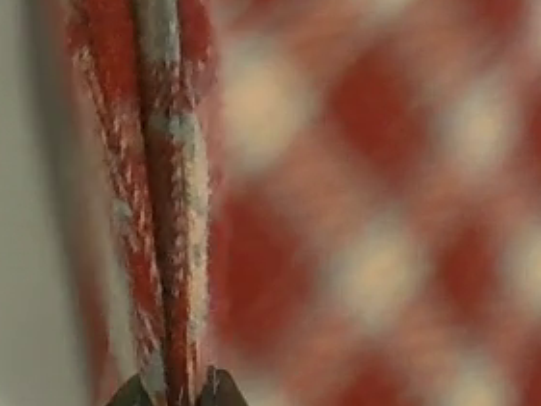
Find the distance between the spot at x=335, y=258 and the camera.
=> 25.6 cm
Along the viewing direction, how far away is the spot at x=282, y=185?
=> 24.3 cm
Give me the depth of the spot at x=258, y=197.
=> 23.7 cm
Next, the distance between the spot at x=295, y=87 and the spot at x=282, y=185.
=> 3.2 cm
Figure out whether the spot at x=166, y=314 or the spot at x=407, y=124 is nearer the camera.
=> the spot at x=166, y=314
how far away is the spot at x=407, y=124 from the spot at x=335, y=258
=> 5.9 cm
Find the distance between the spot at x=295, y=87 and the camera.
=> 24.9 cm
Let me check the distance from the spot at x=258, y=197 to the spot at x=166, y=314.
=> 11.5 cm
